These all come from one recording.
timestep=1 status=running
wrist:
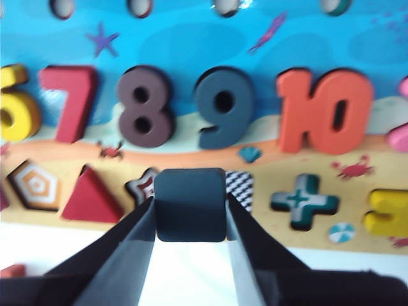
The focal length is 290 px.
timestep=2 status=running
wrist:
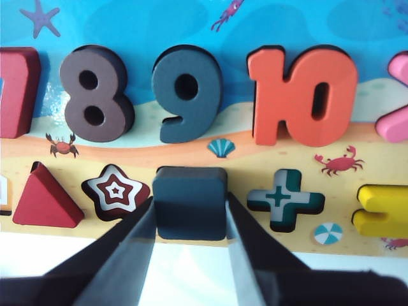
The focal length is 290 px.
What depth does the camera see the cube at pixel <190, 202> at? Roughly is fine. ~5 inches.
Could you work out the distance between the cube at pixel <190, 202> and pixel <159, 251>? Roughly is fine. ~2 inches.
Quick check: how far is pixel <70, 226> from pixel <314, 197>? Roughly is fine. ~5 inches.
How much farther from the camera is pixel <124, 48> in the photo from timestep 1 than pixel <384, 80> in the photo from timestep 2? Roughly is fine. 1 inch.
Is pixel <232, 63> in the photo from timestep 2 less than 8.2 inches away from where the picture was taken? Yes.
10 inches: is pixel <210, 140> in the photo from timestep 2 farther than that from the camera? No.
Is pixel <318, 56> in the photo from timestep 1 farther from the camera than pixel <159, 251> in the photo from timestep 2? No.
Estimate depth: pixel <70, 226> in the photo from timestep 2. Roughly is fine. ~6 inches.
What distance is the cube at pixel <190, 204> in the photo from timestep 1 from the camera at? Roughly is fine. ~5 inches.
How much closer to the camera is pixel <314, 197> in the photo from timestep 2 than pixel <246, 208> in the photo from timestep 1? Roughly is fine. 1 inch.
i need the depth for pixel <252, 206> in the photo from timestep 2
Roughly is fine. ~6 inches.
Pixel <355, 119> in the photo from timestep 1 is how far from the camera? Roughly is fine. ~5 inches.
